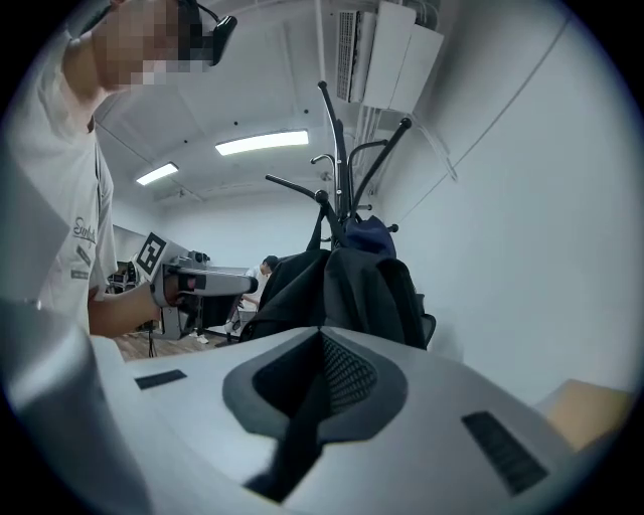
pixel (378, 233)/the coat rack near (337, 140) closer to camera ... pixel (378, 233)
Euclidean the coat rack near (337, 140)–pixel (253, 232) ... 9 feet
measured distance pixel (257, 173) to pixel (220, 179) ... 3 feet
pixel (220, 179) or pixel (452, 332) farther away ... pixel (220, 179)
pixel (297, 206) distance from lens ... 9 feet
pixel (253, 232) z-depth ... 9 feet
lens-to-pixel (257, 173) distance ... 8 feet
